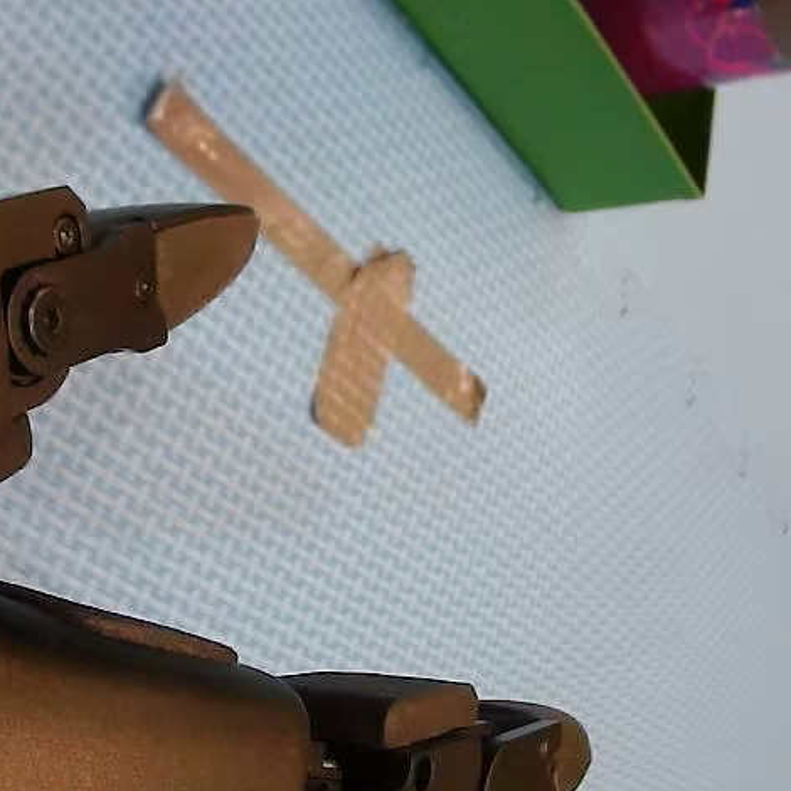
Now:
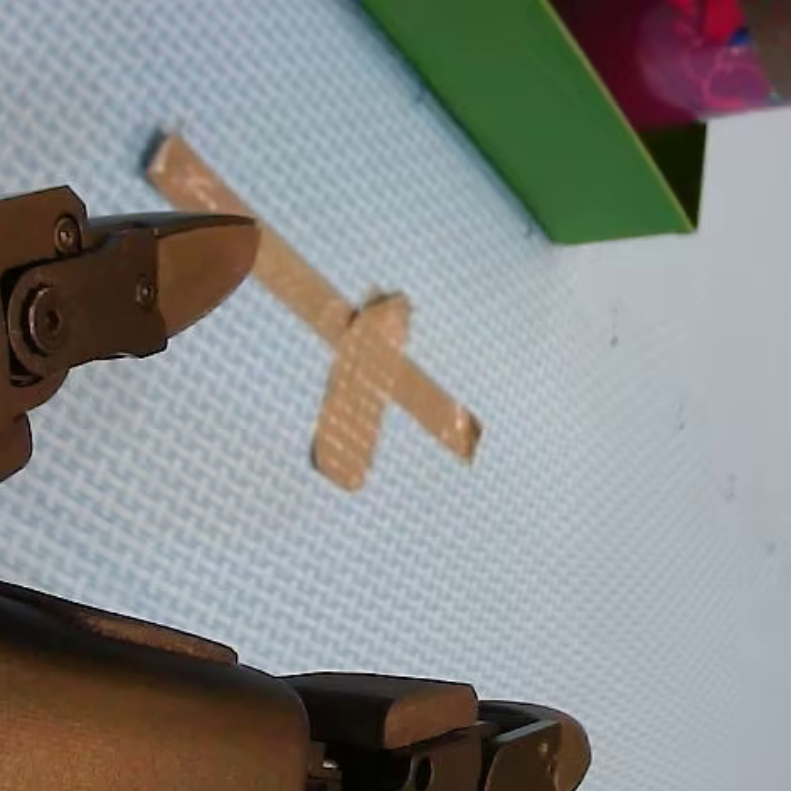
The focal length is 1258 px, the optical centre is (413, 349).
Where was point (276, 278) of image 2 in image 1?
[276, 230]
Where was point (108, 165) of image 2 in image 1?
[108, 112]
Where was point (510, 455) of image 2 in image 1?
[516, 420]
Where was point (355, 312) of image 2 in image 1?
[358, 267]
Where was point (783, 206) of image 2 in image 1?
out of view
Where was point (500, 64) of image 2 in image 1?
[504, 26]
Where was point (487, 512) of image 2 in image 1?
[492, 476]
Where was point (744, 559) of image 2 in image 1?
[757, 539]
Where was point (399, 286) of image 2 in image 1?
[402, 245]
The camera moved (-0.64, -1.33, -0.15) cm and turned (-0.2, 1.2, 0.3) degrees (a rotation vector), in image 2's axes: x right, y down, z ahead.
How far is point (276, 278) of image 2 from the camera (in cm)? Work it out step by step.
Match in image 1: (276, 230)
Lens distortion: small
Corrected for the turn = (276, 230) rotated by (0.2, -1.2, -0.3) degrees = (249, 226)
Parallax in y = 226 - 278 = -52 px
Pixels from centre = 226 - 349 = -123 px
Depth = (focal length · move down - pixels from centre · move ahead) / parallax = (1258 · (-1.33) - (-123) · (-0.15)) / (-52) = (-1673.14 - 18.45) / (-52) = -1691.59 / (-52) = 32.5 cm
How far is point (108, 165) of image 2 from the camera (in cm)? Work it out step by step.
Match in image 1: (108, 112)
Lens distortion: too large to triangulate
Estimated depth ≈ 27.4 cm
